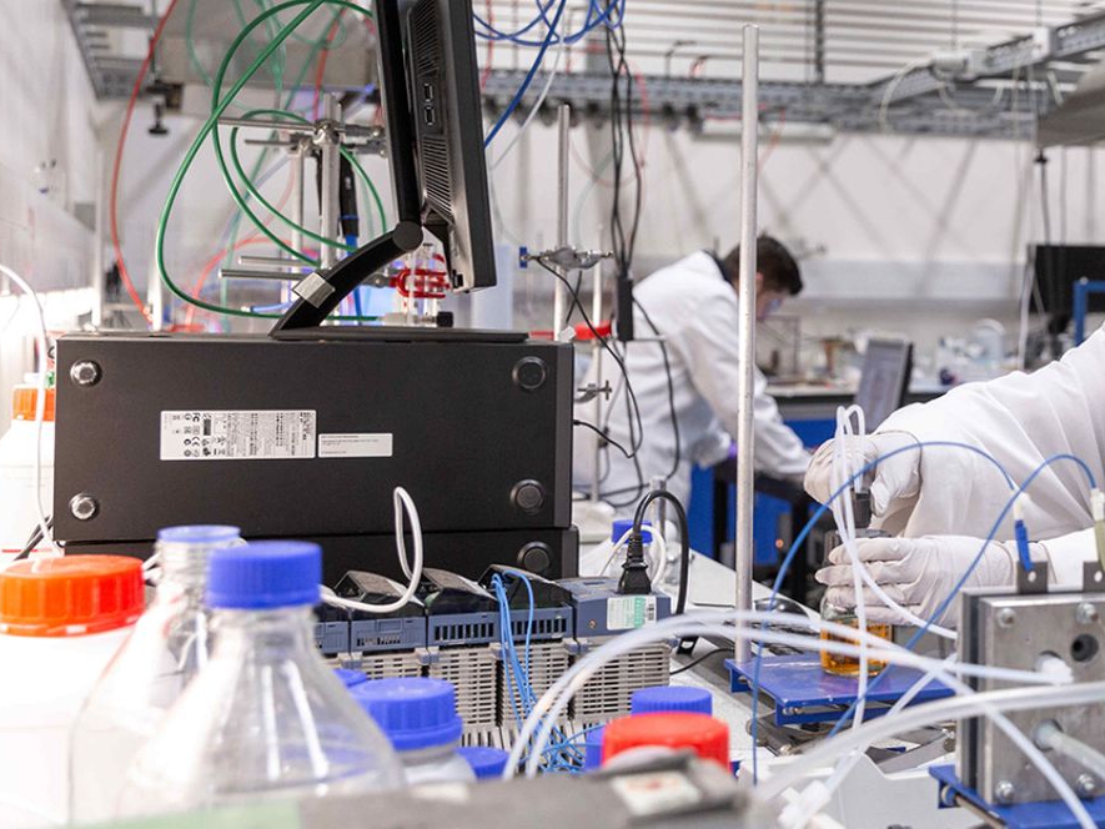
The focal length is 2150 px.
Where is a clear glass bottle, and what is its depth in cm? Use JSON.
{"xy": [261, 702], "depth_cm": 107.8}
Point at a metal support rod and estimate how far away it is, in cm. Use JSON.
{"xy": [744, 351], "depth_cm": 168.5}
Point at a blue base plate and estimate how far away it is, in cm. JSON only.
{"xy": [824, 689], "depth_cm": 162.0}
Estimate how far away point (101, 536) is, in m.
1.668
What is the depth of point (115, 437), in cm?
166.4
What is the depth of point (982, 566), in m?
1.481
